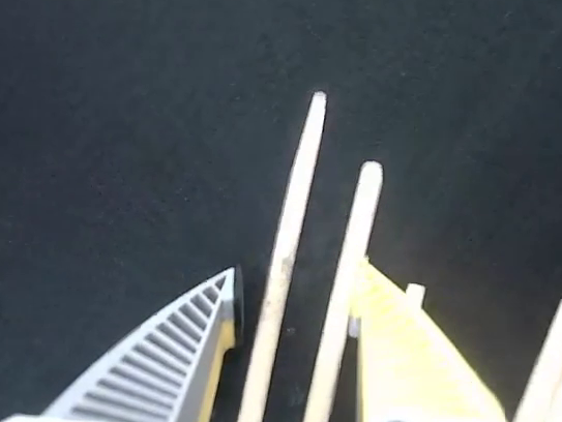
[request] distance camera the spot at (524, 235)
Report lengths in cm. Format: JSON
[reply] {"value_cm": 13.4}
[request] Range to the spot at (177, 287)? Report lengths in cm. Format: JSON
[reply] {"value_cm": 14.3}
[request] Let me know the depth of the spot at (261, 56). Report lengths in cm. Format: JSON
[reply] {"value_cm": 13.7}
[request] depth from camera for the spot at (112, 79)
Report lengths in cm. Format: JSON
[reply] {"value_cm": 13.9}
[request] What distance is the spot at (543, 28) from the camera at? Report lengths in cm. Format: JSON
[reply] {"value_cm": 13.4}
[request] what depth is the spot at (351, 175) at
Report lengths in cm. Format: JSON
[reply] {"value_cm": 13.8}
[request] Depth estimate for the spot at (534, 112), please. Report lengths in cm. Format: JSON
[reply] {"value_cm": 13.4}
